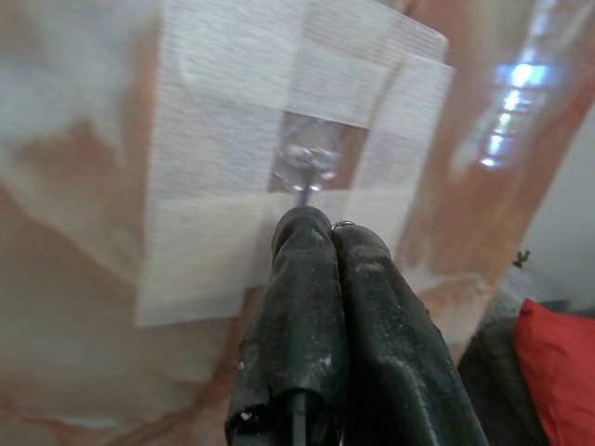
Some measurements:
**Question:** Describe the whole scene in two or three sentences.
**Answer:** Two dark gripper fingers reach toward a small clear plastic piece held by strips of whitish tape on a glossy, marbled brown and cream surface. Bright light reflects off the surface near the upper right. A red object and a pale wall are visible in the background on the right.

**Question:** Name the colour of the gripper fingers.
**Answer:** Black or very dark grey

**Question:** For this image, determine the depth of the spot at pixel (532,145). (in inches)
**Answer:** 6.8 in.

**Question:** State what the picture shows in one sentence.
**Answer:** A dark two-fingered gripper is positioned at a small clear plastic piece taped to a shiny marbled surface.

